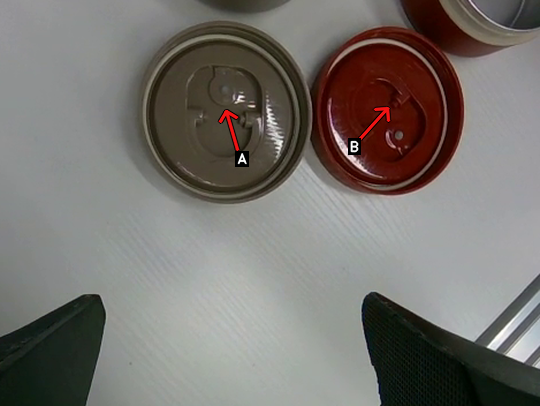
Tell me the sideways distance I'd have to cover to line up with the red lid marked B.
116 mm right

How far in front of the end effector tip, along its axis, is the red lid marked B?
209 mm

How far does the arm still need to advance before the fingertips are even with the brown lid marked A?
184 mm

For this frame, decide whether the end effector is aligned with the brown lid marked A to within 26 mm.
Nope

